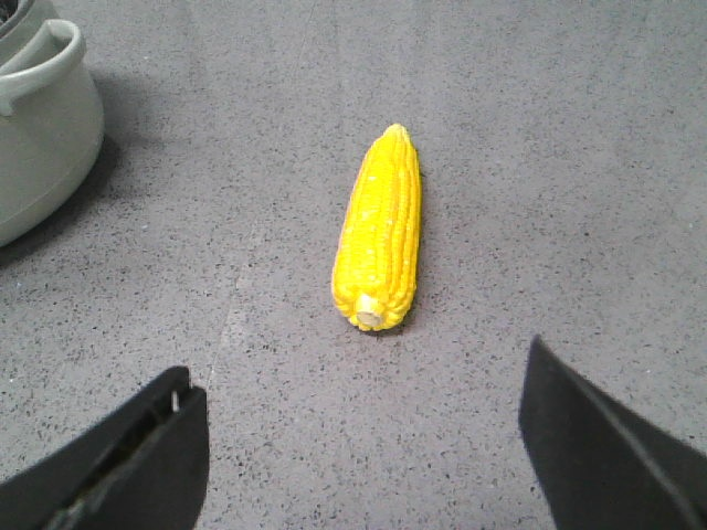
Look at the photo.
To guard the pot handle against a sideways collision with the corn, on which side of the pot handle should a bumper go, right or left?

Right

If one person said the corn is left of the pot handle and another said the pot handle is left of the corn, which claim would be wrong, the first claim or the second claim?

The first claim

